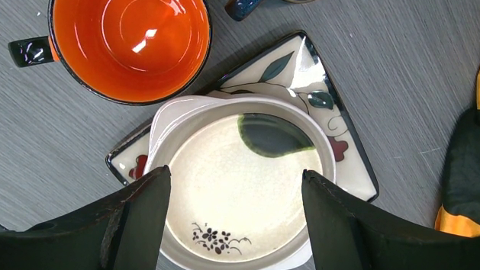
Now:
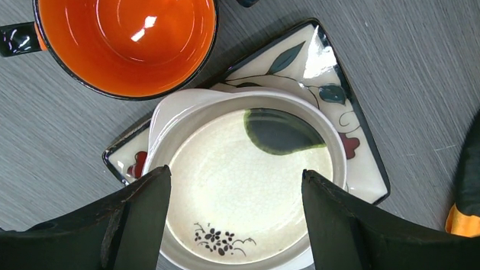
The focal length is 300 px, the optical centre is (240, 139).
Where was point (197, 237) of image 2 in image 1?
[195, 236]
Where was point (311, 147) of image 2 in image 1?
[301, 150]
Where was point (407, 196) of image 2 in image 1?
[396, 197]
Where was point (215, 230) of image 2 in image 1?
[212, 230]
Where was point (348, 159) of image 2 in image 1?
[337, 161]
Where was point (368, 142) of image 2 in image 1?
[356, 145]
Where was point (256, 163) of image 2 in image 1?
[250, 165]
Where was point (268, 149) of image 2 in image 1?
[261, 151]
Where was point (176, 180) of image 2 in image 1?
[175, 181]
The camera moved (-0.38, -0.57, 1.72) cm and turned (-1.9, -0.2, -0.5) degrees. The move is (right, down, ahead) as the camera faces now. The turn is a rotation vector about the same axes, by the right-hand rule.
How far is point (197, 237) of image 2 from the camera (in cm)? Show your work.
Same point in image 1: (195, 236)
Lens distortion: small
With the camera's turn undone = (195, 236) rotated by (1.9, 0.2, 0.5) degrees = (196, 225)
Disparity in y = 225 − 237 = -12 px
Pixels from centre = 225 − 139 = 86 px
Depth = (focal length × move down − pixels from centre × move ahead) ÷ disparity = (300 × (-0.57) − 86 × 1.72) ÷ (-12) = (-171 − 147.92) ÷ (-12) = -318.92 ÷ (-12) = 26.6 cm
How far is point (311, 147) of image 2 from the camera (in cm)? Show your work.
Same point in image 1: (301, 150)
Lens distortion: small
With the camera's turn undone = (301, 150) rotated by (1.9, 0.2, 0.5) degrees = (302, 141)
Disparity in x = 302 − 311 = -9 px, too small to triangulate
Depth ≈ 25.8 cm
